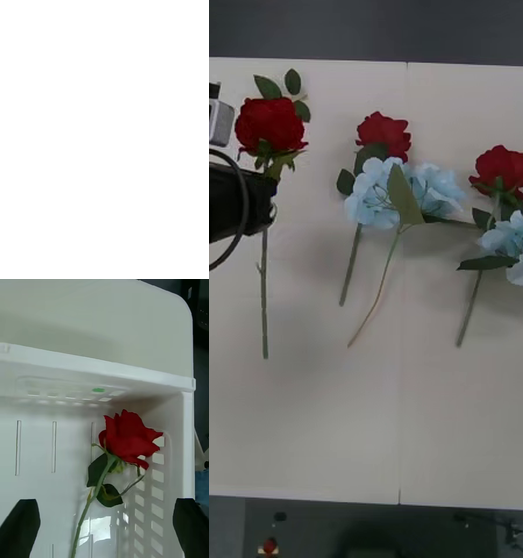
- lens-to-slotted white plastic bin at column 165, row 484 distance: 23.2 cm.
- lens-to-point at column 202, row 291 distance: 122.1 cm.
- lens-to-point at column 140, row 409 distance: 27.5 cm.
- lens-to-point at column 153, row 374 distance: 18.5 cm.
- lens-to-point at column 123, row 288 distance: 31.1 cm.
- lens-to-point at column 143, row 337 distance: 32.7 cm.
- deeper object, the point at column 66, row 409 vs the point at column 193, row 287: The point at column 193, row 287.
